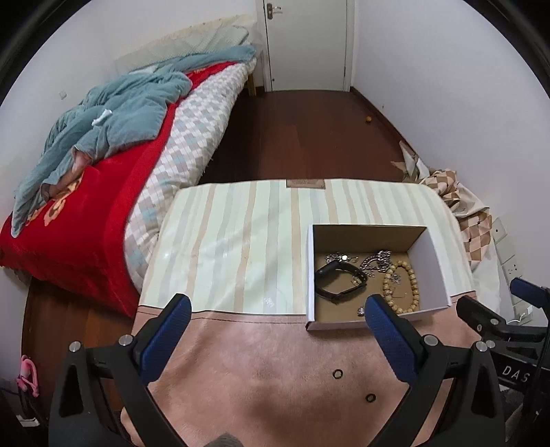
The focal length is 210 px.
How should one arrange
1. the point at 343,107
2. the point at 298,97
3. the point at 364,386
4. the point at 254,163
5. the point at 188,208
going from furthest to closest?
the point at 298,97 > the point at 343,107 > the point at 254,163 > the point at 188,208 > the point at 364,386

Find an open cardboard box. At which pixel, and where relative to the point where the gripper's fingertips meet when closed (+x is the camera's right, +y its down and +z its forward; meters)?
[433,268], offset (0.212, 0.013, 0.094)

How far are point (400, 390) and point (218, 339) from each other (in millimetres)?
261

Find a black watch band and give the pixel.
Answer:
(339,279)

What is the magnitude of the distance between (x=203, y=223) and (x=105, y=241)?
20.1cm

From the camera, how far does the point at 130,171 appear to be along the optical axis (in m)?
0.384

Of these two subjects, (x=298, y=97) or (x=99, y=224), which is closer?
(x=99, y=224)

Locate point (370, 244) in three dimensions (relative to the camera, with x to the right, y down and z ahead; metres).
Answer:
(0.135, 0.016, 0.285)

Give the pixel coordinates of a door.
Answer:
(306, 41)

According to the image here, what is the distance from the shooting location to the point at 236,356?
0.770 feet

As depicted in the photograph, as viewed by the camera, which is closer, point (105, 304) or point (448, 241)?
point (448, 241)

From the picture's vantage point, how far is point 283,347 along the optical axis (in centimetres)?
24.0

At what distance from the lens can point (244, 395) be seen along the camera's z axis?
0.204m

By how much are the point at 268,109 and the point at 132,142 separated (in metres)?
1.429

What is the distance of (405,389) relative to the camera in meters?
0.185

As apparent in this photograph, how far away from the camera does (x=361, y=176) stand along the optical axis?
3.479 feet

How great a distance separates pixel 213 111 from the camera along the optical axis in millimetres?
636

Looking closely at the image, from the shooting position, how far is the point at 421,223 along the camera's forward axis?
1.083 feet

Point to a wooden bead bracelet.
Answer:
(407,285)

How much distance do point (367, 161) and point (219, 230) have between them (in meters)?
1.099

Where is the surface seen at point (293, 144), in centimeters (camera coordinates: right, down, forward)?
(10.2, -56.1, 124.4)

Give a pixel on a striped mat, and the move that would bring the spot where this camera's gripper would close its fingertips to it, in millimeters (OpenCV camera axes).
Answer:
(241,241), offset (-56, -23, 201)
